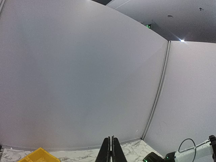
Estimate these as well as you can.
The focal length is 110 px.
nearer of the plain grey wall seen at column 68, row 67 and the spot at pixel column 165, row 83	the plain grey wall seen at column 68, row 67
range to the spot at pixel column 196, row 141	56.7 cm
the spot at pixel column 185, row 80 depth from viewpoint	73.9 cm
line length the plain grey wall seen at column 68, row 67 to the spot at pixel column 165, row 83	77.7 cm
